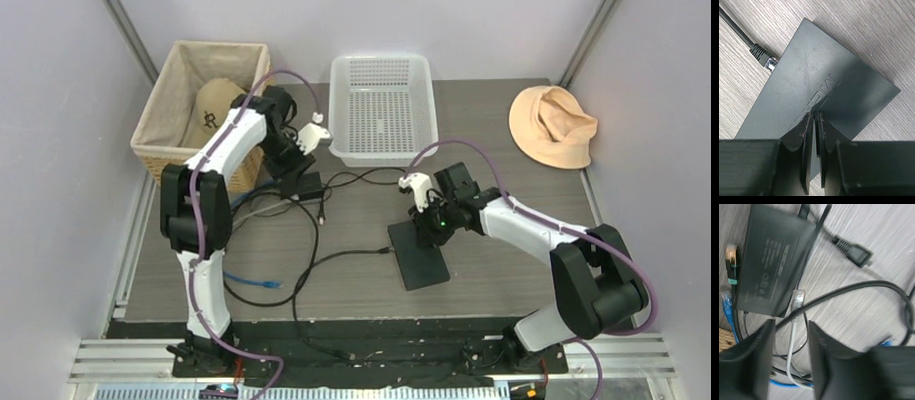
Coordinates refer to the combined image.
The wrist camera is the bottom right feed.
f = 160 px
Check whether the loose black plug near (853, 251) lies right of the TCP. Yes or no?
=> yes
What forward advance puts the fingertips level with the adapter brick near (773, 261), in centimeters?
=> roughly 4.7 centimeters
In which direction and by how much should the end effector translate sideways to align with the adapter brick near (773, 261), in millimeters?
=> left: 16 millimeters
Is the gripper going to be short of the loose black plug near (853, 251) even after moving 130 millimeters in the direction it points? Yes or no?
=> no
